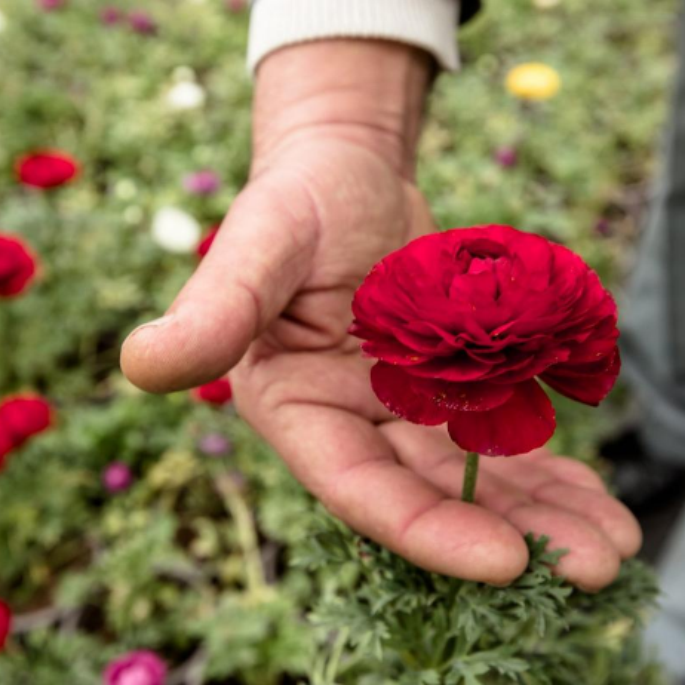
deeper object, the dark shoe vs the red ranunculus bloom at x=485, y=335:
dark shoe
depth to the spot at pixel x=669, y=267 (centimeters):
83
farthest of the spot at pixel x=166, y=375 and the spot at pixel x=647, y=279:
spot at pixel x=647, y=279
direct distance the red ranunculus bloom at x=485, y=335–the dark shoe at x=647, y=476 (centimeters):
64
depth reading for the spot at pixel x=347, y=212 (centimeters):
47
